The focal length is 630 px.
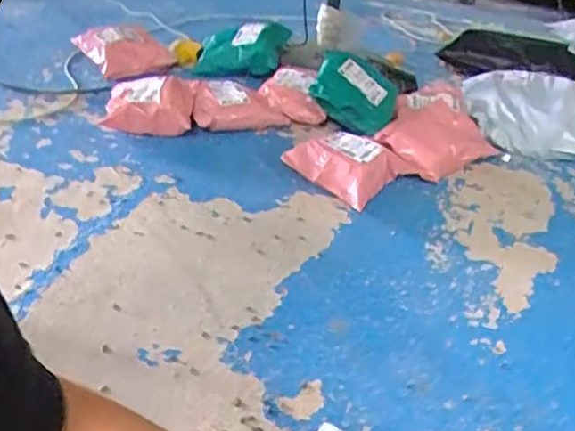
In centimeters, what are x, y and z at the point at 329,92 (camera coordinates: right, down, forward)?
(10.3, -30.3, 154.0)

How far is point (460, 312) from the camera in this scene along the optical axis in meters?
1.108

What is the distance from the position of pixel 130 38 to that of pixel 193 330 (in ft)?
3.528

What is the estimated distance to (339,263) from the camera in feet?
3.852

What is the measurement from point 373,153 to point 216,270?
0.440 metres

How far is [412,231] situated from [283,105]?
1.706 feet

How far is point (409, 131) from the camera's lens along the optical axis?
1.441 metres

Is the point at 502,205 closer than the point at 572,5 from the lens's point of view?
Yes

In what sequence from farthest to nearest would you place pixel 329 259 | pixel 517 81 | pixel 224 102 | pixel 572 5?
pixel 572 5 > pixel 517 81 > pixel 224 102 > pixel 329 259

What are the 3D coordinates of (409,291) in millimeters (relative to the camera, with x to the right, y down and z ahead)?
(212, 132, 1096)

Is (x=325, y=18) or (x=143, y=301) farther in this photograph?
(x=325, y=18)

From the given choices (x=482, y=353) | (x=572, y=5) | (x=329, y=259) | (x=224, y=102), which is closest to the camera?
(x=482, y=353)

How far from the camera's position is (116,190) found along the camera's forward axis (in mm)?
1310

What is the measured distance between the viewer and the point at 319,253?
46.86 inches

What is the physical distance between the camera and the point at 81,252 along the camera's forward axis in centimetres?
115.3

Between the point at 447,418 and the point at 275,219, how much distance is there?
20.72 inches

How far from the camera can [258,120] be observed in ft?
5.172

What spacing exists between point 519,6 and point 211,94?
1452mm

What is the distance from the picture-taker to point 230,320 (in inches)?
40.90

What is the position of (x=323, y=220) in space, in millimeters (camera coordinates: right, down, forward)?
(72, 10, 1264)

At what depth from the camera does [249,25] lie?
1861 millimetres

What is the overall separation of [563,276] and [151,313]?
2.466ft

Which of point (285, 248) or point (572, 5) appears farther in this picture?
point (572, 5)
